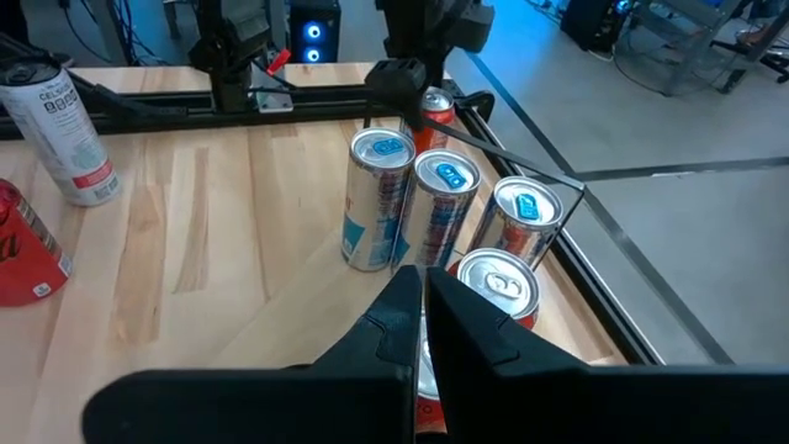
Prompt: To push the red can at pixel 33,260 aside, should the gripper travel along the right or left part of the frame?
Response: Left.

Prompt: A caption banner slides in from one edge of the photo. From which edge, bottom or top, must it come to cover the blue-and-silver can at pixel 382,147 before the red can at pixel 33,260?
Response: Top.

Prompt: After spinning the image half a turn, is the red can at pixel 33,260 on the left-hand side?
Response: No.

